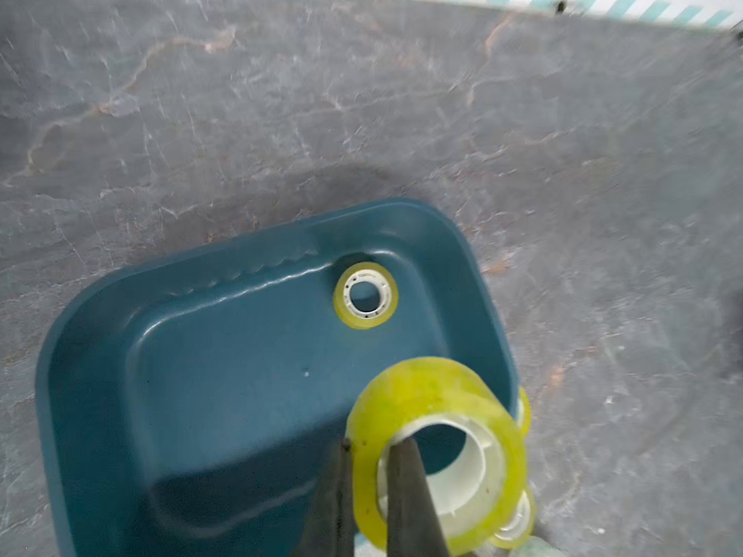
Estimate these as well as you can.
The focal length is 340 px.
How wide is the tape roll @ [369, 272] where the fingers would close on it?
Answer: Approximately 49mm
